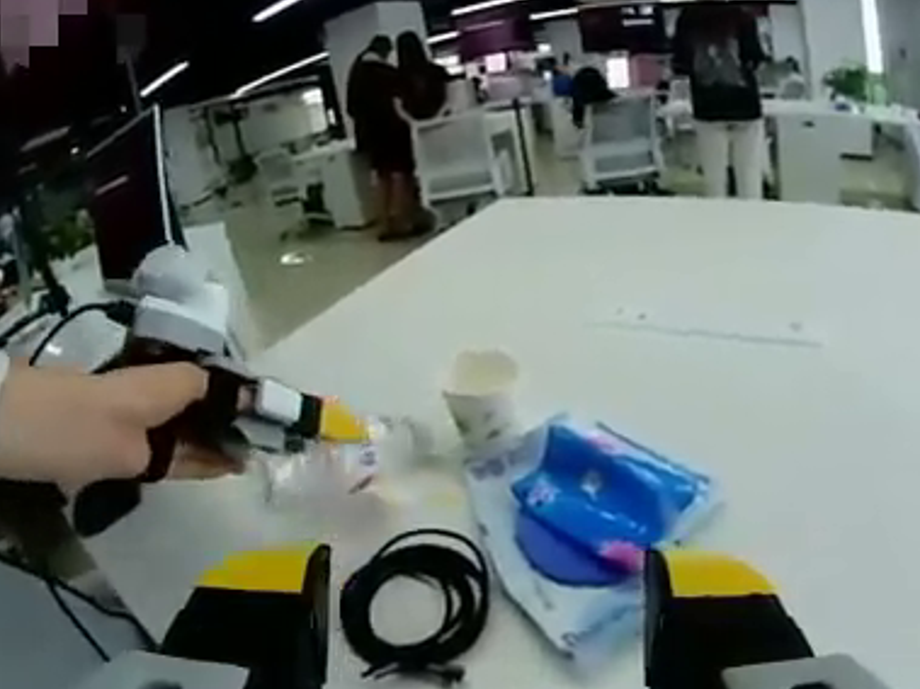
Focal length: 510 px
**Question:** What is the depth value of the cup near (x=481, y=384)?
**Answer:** roughly 45.1 cm

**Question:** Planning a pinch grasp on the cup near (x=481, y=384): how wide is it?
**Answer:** roughly 5.5 cm

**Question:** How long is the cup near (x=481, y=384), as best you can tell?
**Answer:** roughly 8.7 cm

